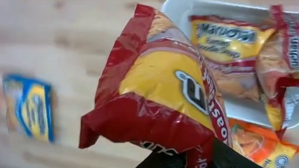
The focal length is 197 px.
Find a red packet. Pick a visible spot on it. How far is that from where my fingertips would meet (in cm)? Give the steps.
Where the fingertips would meet: pixel (191, 133), depth ~ 10.9 cm
Red packet: pixel (160, 95), depth ~ 7.0 cm
Ahead = object depth - fingertip depth = 7.0 - 10.9 = -3.9 cm
Right of the fingertips ~ -1.4 cm
Down from the fingertips ~ -2.0 cm
Straight-line distance = sqrt(ahead**2 + right**2 + down**2) = sqrt((-3.9)**2 + (-1.4)**2 + (-2.0)**2) = 4.6 cm
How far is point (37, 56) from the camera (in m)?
0.43
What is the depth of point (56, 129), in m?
0.49
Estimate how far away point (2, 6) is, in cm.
42.1
